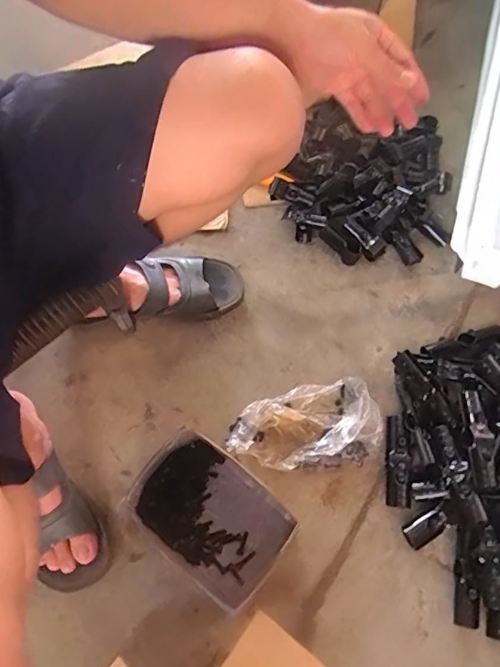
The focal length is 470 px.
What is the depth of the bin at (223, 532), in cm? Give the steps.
Endpoints: (149, 461), (269, 573)
Physical span ≈ 21.5 cm
Span in pixels = √((269 - 149)² + (573 - 461)²) = 164 px
Depth = focal length × physical span / span in pixels = 470 × 21.5 / 164 = 61.6 cm
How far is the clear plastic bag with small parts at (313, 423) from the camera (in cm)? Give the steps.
Endpoints: (224, 443), (381, 416)
Physical span ≈ 23.0 cm
Span in pixels = √((381 - 224)² + (443 - 416)²) = 159 px
Depth = focal length × physical span / span in pixels = 470 × 23.0 / 159 = 68.0 cm
